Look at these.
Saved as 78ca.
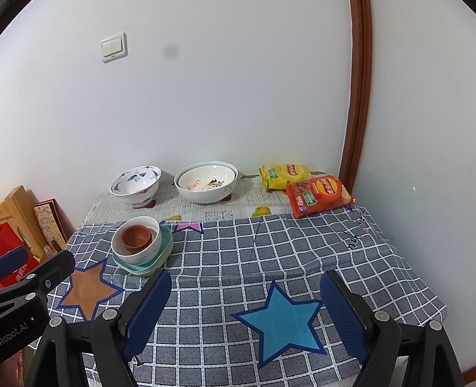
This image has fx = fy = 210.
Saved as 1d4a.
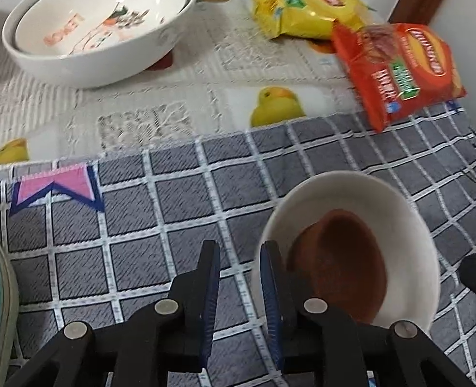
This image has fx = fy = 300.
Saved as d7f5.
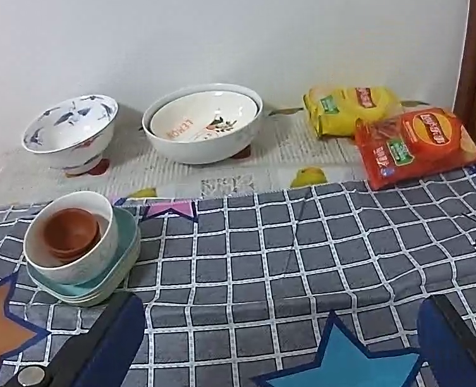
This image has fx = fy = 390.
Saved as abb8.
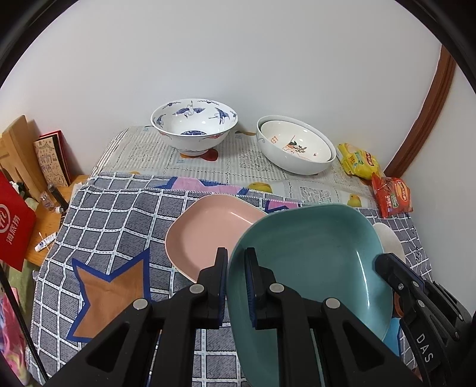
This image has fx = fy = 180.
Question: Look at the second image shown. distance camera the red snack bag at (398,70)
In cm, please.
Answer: 25.2 cm

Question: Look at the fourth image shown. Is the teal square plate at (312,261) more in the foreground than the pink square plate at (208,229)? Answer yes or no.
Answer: yes

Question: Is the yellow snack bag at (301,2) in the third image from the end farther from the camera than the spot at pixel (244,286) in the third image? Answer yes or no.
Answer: no

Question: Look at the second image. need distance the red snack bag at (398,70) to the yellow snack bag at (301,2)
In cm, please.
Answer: 13.2 cm

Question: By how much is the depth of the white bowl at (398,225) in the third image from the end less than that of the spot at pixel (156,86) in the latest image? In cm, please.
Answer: 17.4 cm

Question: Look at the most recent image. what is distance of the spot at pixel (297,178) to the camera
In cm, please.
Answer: 38.7 cm

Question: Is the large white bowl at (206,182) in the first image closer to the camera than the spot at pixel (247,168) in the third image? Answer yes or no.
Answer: no

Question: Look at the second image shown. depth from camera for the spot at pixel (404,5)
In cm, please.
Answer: 42.9 cm

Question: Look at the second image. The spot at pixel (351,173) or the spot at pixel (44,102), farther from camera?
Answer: the spot at pixel (44,102)

